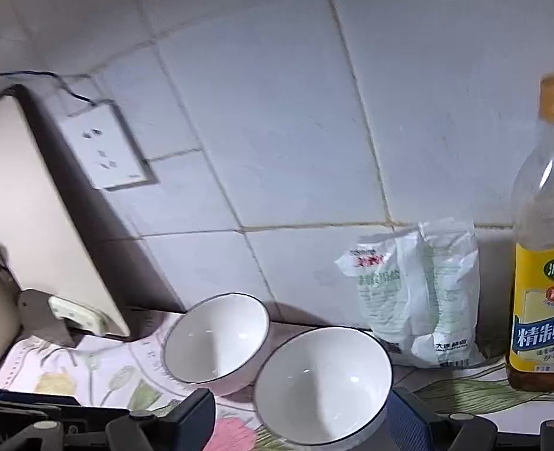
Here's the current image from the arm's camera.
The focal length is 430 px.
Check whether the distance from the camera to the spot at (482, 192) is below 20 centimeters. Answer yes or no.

no

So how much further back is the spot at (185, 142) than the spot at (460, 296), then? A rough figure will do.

by 7 centimeters

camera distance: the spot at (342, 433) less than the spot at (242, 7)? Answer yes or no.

no

